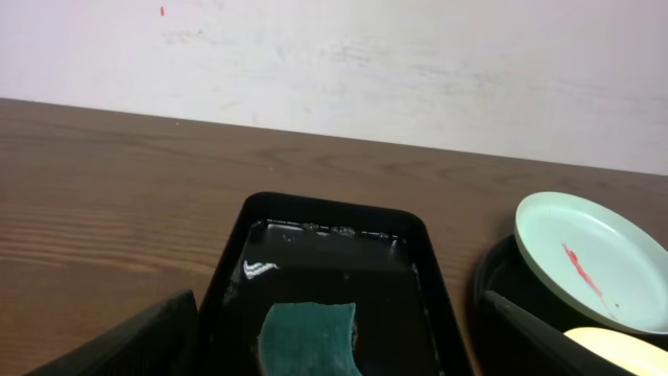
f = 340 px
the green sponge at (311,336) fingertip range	178 mm
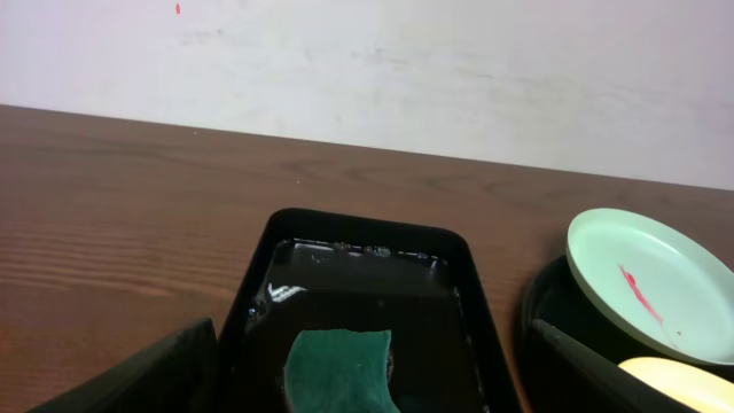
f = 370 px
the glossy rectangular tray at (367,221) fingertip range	251 mm
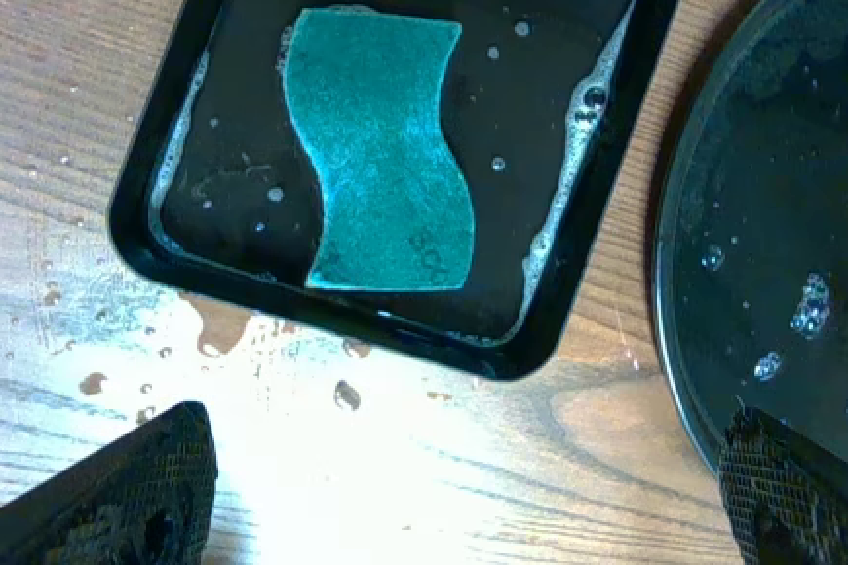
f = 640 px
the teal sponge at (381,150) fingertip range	198 mm
